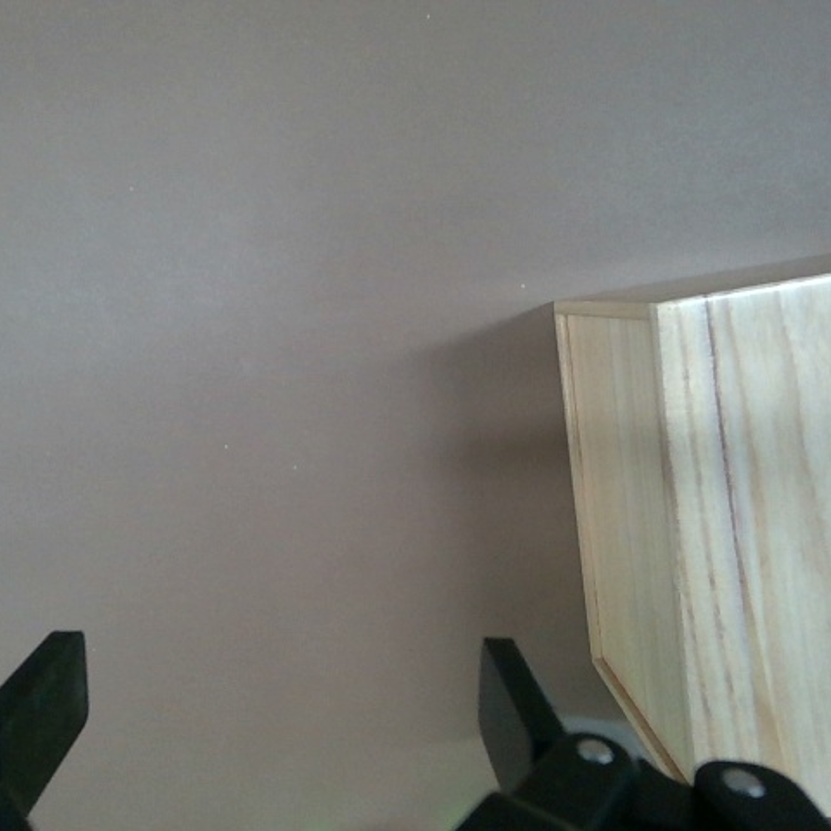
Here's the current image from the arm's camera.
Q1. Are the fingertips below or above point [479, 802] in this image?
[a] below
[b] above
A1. [b]

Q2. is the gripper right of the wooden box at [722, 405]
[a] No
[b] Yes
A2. [a]

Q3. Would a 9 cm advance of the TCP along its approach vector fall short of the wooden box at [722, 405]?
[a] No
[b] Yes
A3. [b]

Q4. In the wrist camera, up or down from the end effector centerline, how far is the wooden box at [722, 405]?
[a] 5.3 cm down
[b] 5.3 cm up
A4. [b]

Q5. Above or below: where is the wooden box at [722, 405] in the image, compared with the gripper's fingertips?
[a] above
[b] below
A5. [a]

